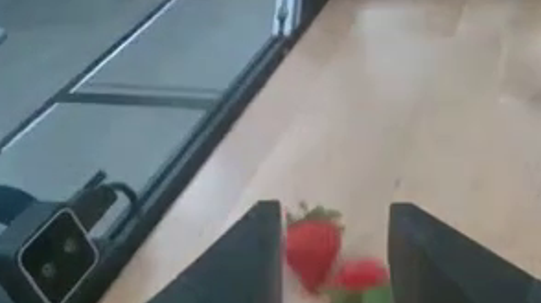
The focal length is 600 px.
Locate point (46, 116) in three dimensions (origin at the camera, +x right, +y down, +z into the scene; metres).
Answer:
(-1.003, -0.159, 2.676)

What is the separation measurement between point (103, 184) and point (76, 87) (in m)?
2.65

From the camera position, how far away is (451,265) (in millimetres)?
77

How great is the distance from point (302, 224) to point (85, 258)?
5.15 inches

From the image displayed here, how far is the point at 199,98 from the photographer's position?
2453mm

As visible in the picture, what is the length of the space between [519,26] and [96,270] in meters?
0.38

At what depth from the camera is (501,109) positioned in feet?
1.32

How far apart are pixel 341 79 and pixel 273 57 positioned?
3.40 inches

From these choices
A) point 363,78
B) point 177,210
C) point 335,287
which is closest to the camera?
point 335,287

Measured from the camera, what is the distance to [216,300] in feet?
0.22

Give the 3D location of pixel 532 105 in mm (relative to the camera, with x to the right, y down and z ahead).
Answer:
(179, -32, 398)

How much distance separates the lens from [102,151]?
7.525ft

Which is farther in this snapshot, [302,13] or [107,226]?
[302,13]

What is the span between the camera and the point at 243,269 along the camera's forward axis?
0.245ft

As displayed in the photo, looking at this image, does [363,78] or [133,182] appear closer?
[133,182]

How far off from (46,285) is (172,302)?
28.6 centimetres

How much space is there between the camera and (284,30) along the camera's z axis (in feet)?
1.90

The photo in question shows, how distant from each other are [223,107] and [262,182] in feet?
0.37

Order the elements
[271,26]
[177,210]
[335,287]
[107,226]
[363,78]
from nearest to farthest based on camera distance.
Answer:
[335,287] < [107,226] < [177,210] < [363,78] < [271,26]

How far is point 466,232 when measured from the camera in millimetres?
323

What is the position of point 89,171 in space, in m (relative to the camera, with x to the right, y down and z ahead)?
(-0.667, 0.073, 2.202)

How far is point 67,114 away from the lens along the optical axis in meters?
2.64

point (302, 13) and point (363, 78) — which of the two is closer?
point (363, 78)
